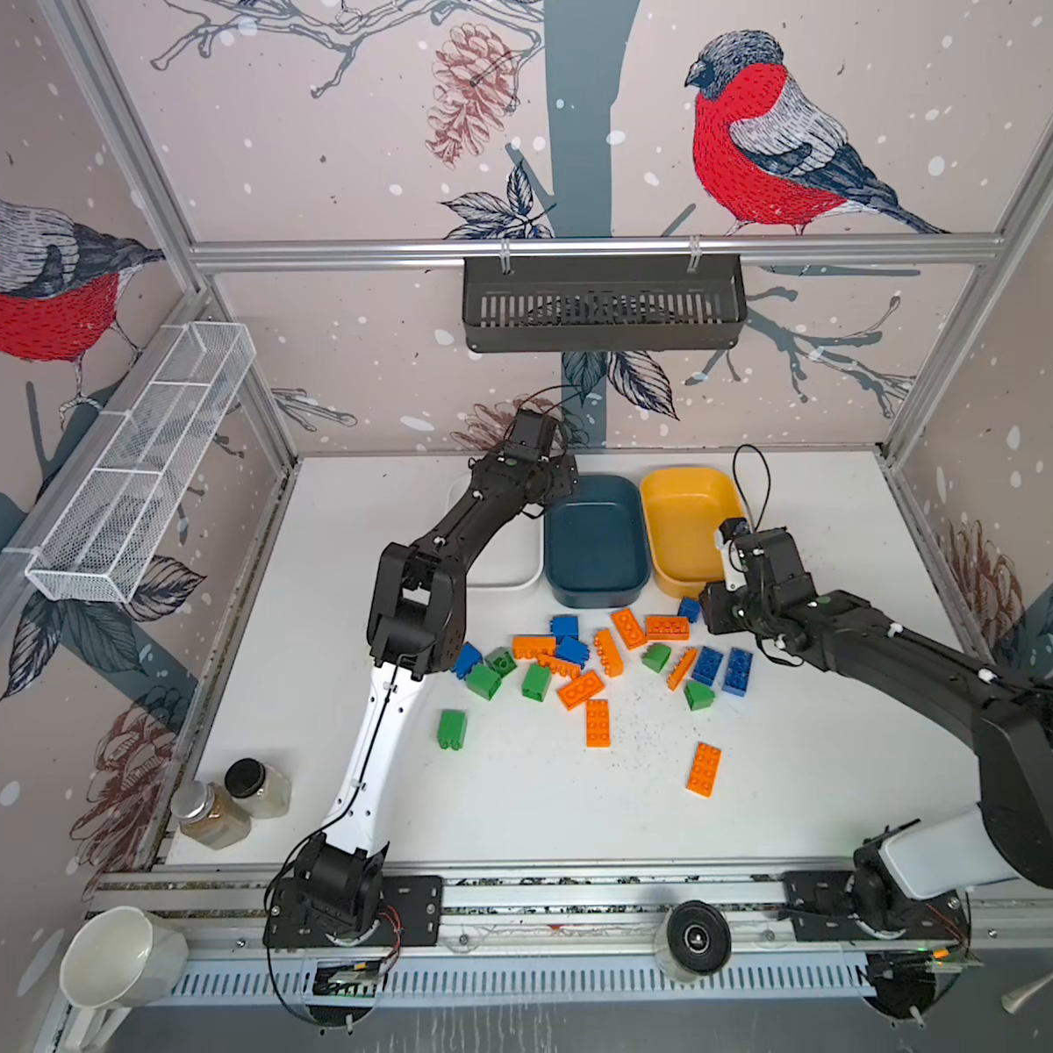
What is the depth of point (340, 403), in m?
1.194
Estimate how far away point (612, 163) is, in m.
0.888
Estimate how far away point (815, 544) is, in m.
1.087
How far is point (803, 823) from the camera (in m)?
0.822
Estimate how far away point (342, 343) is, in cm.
108.6
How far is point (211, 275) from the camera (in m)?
0.979
